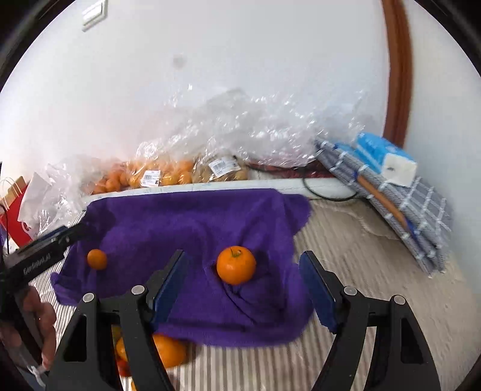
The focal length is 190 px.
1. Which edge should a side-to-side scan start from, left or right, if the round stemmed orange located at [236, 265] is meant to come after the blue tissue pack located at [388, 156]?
right
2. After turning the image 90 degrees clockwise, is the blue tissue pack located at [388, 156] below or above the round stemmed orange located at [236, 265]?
below
